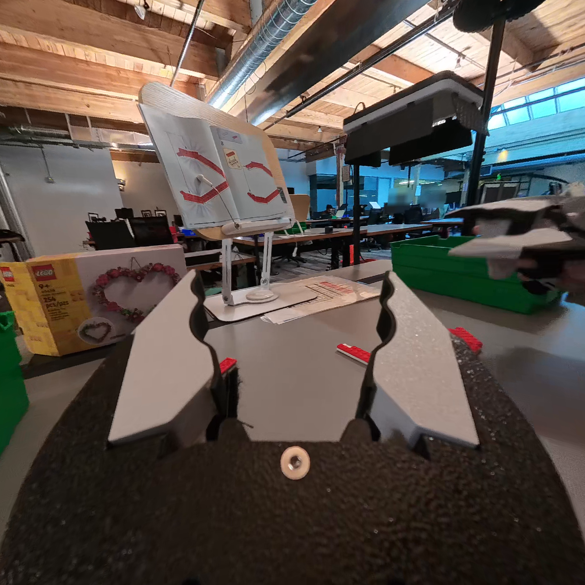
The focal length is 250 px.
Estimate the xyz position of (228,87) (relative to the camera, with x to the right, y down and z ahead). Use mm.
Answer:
(-896, -2848, 3411)

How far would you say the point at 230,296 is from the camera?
49.8 centimetres

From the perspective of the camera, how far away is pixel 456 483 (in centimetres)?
5.0

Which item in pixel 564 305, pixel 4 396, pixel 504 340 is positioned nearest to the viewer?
pixel 4 396

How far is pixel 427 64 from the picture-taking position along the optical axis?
14.774 feet

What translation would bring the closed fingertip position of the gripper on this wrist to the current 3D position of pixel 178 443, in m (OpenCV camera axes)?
(-0.030, 0.054, -0.089)

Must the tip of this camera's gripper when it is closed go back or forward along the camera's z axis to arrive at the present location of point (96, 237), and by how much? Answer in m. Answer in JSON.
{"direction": "forward", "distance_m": 1.955}

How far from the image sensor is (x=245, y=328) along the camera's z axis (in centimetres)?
41.8

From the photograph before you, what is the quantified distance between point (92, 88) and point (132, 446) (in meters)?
6.043

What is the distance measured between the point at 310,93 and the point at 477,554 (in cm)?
622.7

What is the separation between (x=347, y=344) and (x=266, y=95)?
4470mm

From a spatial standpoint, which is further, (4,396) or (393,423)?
(4,396)

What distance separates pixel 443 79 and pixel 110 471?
70.8 centimetres

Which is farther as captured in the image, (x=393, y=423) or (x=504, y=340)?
(x=504, y=340)

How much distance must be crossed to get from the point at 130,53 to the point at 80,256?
4661mm

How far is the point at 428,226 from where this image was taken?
3.075m

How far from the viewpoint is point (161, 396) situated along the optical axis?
0.066 m

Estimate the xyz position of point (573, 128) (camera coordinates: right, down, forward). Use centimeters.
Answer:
(572.5, -334.2, 499.9)

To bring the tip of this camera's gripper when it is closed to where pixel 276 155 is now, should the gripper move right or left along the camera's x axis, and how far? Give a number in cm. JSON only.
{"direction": "left", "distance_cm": 4.1}

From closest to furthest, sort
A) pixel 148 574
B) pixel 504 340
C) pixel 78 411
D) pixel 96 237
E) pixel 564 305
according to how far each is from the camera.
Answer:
1. pixel 148 574
2. pixel 78 411
3. pixel 504 340
4. pixel 564 305
5. pixel 96 237

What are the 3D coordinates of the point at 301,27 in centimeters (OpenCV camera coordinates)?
(9.7, -287.0, 265.6)

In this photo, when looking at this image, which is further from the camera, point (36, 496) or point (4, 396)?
point (4, 396)

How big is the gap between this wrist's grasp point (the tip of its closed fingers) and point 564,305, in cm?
56.8

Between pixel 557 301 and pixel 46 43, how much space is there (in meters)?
6.013

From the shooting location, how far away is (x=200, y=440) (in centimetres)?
7.1

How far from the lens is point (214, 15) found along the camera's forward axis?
8.772ft

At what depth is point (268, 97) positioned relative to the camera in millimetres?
3606
